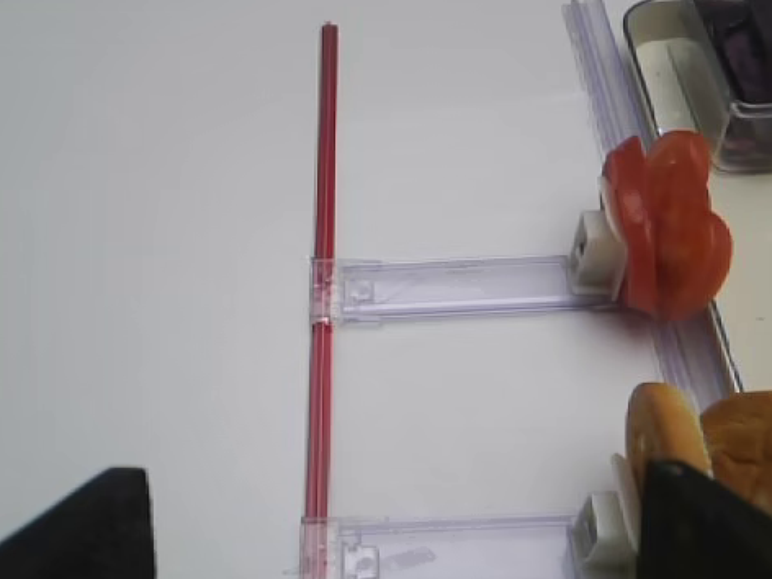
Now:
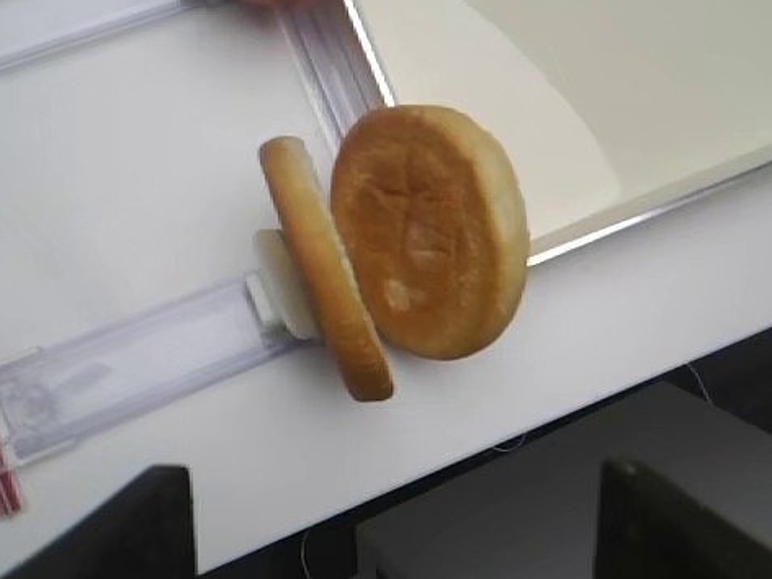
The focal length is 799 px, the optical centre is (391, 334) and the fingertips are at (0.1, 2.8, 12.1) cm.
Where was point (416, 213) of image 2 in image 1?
[767, 480]
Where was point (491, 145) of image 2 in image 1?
out of view
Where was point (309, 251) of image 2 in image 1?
[679, 457]
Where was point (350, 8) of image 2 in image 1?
[718, 327]
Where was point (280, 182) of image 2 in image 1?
[660, 403]
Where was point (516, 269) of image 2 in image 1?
out of view
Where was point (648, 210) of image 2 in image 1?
out of view
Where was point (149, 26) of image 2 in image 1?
[541, 314]
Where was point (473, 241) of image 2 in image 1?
out of view
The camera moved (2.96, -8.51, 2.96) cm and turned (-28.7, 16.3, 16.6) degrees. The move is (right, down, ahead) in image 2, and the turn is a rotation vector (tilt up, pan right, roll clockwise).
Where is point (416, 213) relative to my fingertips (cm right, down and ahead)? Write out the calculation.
Same point in image 1: (767, 480)
Lens distortion: small
With the camera's turn undone = (767, 480) rotated by (28.7, -16.3, -16.6) degrees = (496, -4)
Shift in y = -4 - 213 = -217 px
Pixels from centre = -4 - 334 = -338 px
Depth = (focal length * move down - pixels from centre * move ahead) / shift = (799 * (-8.51) - (-338) * 2.96) / (-217) = (-6799.49 - (-1000.48)) / (-217) = -5799.01 / (-217) = 26.7 cm
Right of the camera = (x - centre x) * depth / focal length = (416 - 391) * 26.7 / 799 = 0.8 cm
Down from the camera = (y - centre y) * depth / focal length = (213 - 334) * 26.7 / 799 = -4.0 cm
From the fingertips = (right, down, depth) - fingertips = (0.8, -4.0, 26.7) - (0.1, 2.8, 12.1) = (0.7, -6.8, 14.6) cm
Would the fingertips close on that exact spot? no
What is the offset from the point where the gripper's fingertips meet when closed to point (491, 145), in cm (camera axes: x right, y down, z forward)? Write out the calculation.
Same point in image 1: out of view, so can't triangulate
Depth by eye ≈ 24.7 cm
Right of the camera = (x - centre x) * depth / focal length = (491 - 391) * 24.7 / 799 = 3.1 cm
Down from the camera = (y - centre y) * depth / focal length = (145 - 334) * 24.7 / 799 = -5.8 cm
From the fingertips = (right, down, depth) - fingertips = (3.1, -5.8, 24.7) - (0.1, 2.8, 12.1) = (3.0, -8.6, 12.6) cm
Would the fingertips close on that exact spot? no
